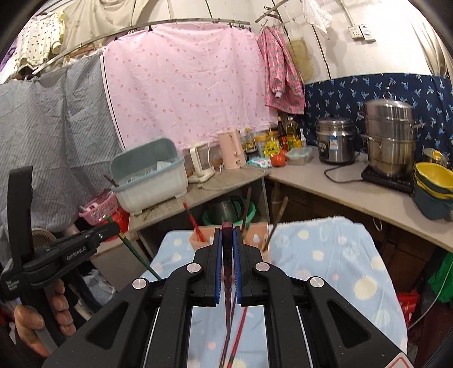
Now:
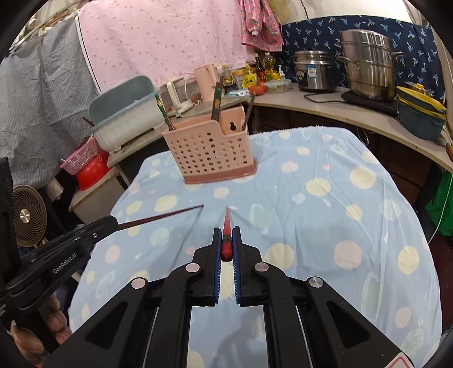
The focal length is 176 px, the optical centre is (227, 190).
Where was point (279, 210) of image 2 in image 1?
hidden
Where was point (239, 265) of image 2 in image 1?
on the gripper
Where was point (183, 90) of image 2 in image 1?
[206, 155]
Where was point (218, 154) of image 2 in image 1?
hidden
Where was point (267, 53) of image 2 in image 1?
[290, 117]
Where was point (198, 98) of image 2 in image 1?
[220, 164]
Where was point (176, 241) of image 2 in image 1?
[199, 335]
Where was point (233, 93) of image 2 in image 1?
[255, 162]
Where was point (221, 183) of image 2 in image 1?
hidden
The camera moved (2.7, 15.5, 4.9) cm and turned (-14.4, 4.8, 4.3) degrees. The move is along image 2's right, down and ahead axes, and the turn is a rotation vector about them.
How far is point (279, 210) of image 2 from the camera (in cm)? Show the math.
In image 1: hidden, so can't triangulate
Estimated depth ≈ 30.2 cm
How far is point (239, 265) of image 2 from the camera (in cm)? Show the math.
In image 1: it moves with the camera, so can't triangulate
Estimated depth ≈ 7.8 cm
